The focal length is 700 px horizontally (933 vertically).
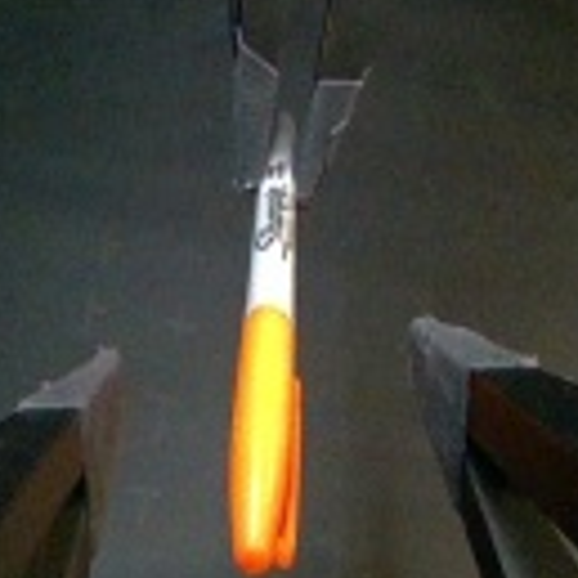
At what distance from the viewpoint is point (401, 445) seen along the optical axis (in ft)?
1.211

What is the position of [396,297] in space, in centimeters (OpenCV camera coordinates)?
(6.3, 0.4, 41.9)

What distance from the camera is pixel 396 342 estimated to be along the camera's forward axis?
40.2cm

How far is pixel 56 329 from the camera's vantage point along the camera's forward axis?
1.279ft

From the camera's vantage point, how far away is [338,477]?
357 mm

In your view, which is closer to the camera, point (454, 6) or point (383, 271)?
point (383, 271)

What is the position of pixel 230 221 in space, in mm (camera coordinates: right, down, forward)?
(-37, -32, 441)

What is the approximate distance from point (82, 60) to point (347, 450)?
1.009 ft

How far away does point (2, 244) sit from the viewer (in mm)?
419

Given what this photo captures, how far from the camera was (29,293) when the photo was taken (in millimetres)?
401

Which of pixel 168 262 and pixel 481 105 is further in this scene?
pixel 481 105

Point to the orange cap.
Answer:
[266,472]

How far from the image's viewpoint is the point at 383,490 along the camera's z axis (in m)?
0.356

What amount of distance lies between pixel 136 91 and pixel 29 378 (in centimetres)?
19.6

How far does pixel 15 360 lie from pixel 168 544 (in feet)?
0.389

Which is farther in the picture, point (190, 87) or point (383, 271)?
point (190, 87)

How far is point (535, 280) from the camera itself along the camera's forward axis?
0.432m

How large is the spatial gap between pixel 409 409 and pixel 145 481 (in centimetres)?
14.1
